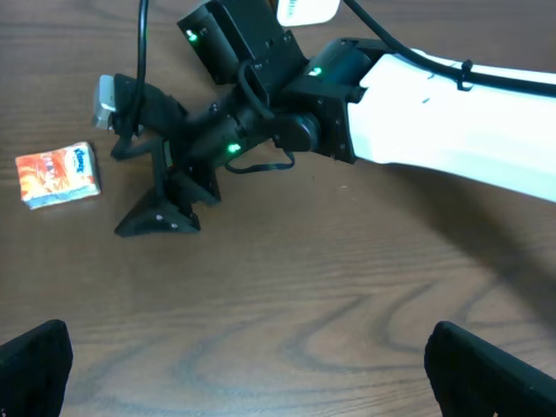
relative depth the spot at column 441, row 273 wrt the spot at column 456, row 107 - 8 in
distance to the spot at column 146, row 351 minus distance to the spot at column 543, row 174 - 5 in
the spot at column 456, row 107 distance from the spot at column 123, row 213 - 13 in
the spot at column 123, row 213 distance from viewpoint - 16 in
